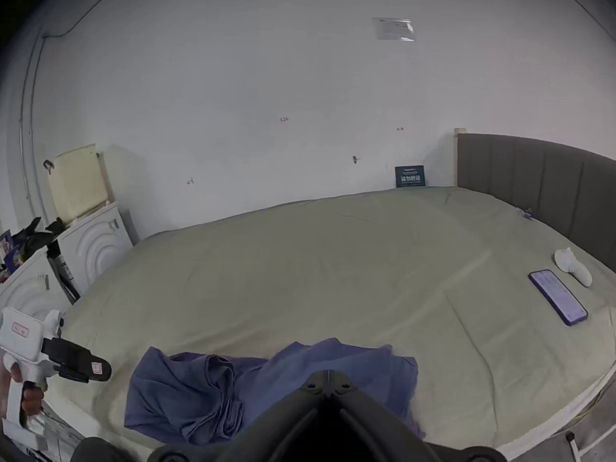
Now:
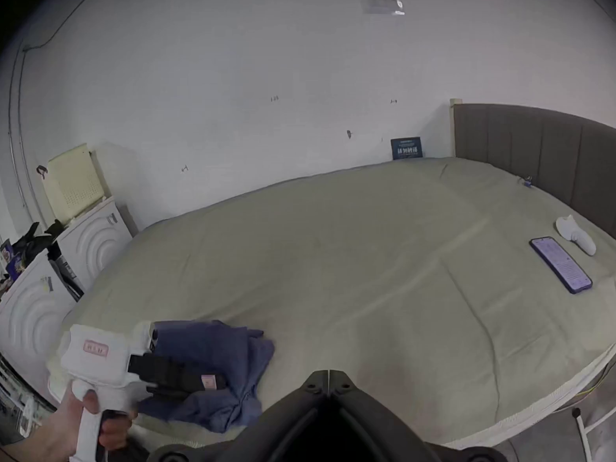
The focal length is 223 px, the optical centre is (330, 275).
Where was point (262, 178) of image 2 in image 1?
[266, 198]
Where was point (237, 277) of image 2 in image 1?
[240, 300]
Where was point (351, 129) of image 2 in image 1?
[357, 155]
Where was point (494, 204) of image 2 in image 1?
[495, 236]
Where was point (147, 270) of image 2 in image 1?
[147, 281]
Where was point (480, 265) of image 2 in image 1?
[481, 298]
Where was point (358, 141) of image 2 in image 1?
[363, 167]
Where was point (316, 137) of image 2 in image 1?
[322, 161]
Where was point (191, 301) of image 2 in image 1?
[192, 320]
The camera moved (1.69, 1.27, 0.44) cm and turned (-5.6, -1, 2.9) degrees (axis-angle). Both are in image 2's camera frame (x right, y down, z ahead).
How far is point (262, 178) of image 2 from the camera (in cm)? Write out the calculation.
Match in image 1: (266, 198)
Lens distortion: too large to triangulate
Estimated depth ≈ 115.5 cm
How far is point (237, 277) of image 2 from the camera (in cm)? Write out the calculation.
Match in image 1: (240, 300)
Lens distortion: small
With the camera's turn undone = (240, 300) rotated by (5.6, 1, -2.9) degrees = (246, 282)
Shift in x = 246 - 237 = 9 px, too small to triangulate
Estimated depth ≈ 44.9 cm
